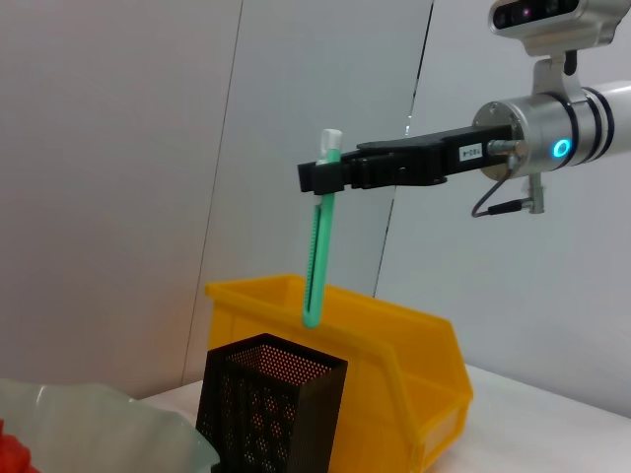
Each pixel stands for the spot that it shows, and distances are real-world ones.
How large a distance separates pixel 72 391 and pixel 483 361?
24.07 inches

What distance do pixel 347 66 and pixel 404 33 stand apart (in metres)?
0.15

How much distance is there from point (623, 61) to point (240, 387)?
0.68 metres

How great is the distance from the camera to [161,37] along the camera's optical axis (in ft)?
1.63

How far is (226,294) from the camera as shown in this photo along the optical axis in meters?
0.51

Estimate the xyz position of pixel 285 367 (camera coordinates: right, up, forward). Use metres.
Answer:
(-0.017, -0.095, 0.444)

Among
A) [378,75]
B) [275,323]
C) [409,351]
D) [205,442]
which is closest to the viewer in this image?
[205,442]

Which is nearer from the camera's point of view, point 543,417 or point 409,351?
point 409,351

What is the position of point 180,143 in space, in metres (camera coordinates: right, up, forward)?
(-0.115, 0.086, 0.540)

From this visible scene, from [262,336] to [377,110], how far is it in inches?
18.54

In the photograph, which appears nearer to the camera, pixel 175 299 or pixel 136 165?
pixel 136 165

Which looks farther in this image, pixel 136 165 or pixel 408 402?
pixel 136 165

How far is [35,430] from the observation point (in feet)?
1.34

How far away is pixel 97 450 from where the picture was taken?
0.41 m

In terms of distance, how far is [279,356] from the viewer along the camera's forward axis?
44.6 centimetres

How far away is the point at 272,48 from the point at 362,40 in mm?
182

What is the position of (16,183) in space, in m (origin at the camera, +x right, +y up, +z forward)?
(-0.203, 0.038, 0.420)

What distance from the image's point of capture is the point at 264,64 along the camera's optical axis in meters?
0.61

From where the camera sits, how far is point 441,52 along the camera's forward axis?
891mm

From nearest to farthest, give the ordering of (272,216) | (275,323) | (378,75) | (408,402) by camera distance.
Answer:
(408,402), (275,323), (272,216), (378,75)

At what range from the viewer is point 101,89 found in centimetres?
45.9

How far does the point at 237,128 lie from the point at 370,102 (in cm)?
26.9

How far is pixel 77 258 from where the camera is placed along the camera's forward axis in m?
0.48
